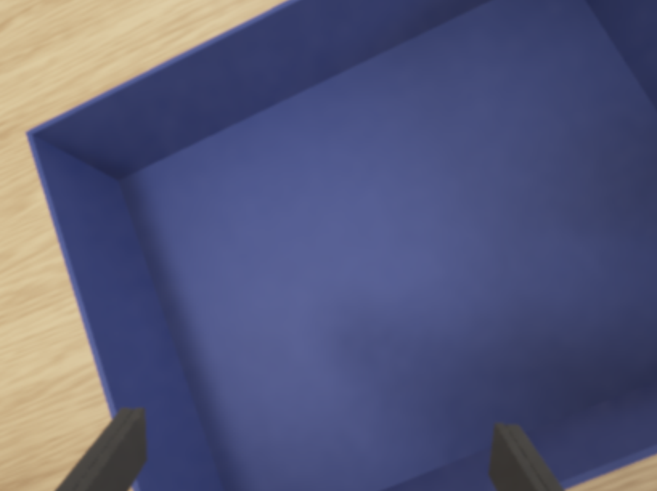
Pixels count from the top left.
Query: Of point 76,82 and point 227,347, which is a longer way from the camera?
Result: point 76,82
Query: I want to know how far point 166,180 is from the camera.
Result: 11.9 inches
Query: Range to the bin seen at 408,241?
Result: 10.8 inches
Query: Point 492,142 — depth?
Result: 11.0 inches
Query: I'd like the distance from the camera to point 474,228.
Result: 10.7 inches
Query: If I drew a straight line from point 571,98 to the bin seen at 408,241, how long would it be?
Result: 4.8 inches
